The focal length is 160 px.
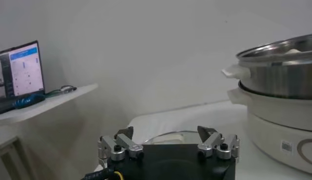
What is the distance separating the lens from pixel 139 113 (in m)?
0.798

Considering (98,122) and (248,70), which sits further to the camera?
(98,122)

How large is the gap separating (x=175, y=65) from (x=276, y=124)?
0.471 meters

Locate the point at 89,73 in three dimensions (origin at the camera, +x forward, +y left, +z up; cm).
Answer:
(79.5, 33.6, 8.9)

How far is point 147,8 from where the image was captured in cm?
67.2

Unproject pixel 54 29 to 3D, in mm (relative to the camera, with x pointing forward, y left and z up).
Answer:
(772, 500, 300)

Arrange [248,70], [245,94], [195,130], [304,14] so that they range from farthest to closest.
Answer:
1. [304,14]
2. [195,130]
3. [245,94]
4. [248,70]

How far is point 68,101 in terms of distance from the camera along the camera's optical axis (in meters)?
0.859

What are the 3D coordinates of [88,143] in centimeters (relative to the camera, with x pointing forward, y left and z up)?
(90.1, 39.1, -29.3)

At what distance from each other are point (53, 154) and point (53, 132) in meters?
0.154

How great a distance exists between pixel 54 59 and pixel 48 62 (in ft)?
0.144

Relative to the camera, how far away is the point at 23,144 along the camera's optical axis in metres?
1.000

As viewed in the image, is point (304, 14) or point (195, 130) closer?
point (195, 130)

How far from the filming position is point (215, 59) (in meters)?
0.675

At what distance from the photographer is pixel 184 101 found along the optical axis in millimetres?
744

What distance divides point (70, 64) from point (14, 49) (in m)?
0.263

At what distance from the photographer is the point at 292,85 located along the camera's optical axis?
25.0 cm

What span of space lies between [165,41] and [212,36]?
0.643 ft

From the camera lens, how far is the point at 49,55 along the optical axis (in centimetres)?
81.1

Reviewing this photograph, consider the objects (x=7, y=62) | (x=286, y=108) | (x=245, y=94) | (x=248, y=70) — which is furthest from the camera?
(x=7, y=62)

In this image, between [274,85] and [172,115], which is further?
[172,115]

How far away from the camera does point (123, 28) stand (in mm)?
712

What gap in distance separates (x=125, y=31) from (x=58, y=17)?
1.132 feet
